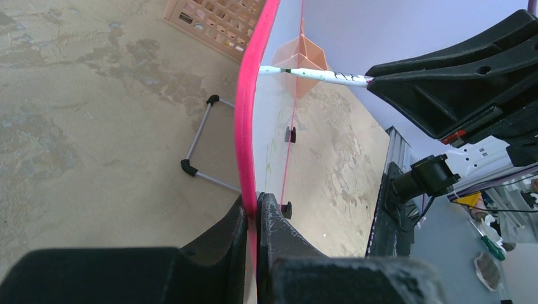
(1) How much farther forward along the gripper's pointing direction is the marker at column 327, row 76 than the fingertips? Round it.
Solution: 0.13 m.
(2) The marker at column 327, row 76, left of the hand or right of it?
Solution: Right.
